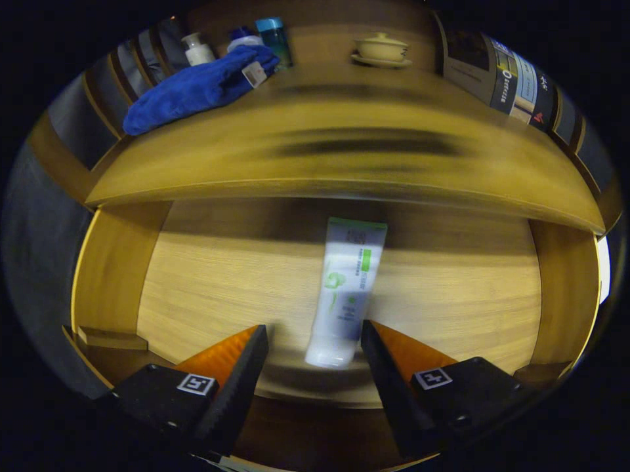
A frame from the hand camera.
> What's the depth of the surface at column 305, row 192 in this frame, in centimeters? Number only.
11.0
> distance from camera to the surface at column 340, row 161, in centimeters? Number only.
10.6
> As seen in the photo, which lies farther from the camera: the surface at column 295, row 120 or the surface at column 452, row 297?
surface at column 452, row 297
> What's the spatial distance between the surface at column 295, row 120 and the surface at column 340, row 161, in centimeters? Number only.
6.2
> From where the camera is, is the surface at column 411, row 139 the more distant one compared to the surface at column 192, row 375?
yes
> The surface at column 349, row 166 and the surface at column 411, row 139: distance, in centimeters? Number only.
4.9
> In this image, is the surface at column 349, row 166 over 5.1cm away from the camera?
yes
